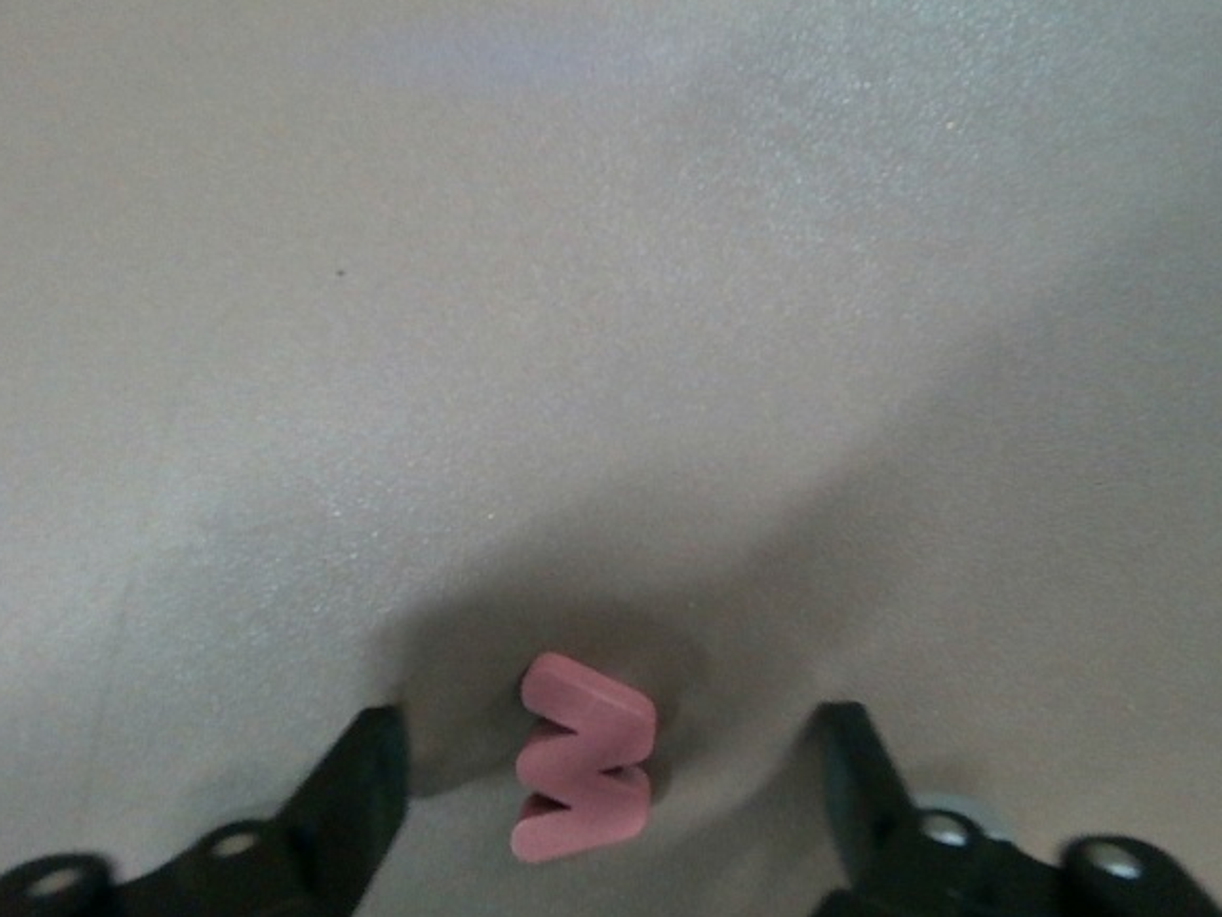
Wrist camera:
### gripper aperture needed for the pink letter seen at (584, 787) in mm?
24mm

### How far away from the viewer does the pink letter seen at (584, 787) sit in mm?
144mm

